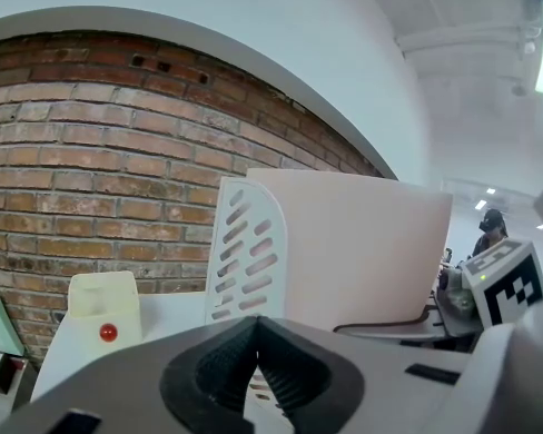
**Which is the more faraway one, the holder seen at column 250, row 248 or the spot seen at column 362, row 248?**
The holder.

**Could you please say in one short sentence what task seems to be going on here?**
The gripper appears empty and is facing a white container with slots in its side, but the exact task isn't clear.

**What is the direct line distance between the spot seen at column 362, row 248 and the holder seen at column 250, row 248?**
Approximately 115 millimeters.

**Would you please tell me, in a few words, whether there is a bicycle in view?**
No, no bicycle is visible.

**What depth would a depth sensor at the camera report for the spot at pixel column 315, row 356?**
Approximately 57 millimeters.

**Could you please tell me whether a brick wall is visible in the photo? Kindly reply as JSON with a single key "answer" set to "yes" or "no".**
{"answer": "yes"}

